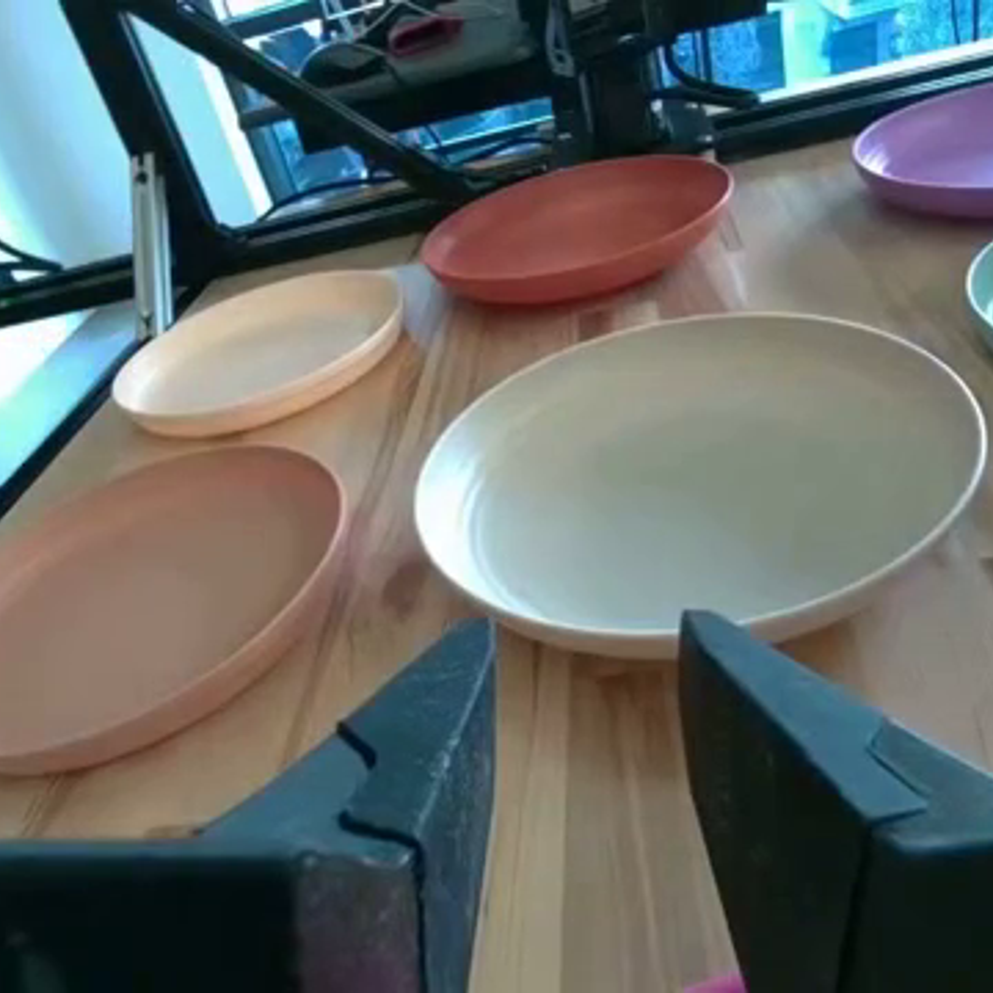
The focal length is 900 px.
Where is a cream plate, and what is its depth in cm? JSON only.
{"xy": [721, 464], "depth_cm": 36.0}
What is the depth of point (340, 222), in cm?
73.3
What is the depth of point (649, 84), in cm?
64.5
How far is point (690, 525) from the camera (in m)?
0.333
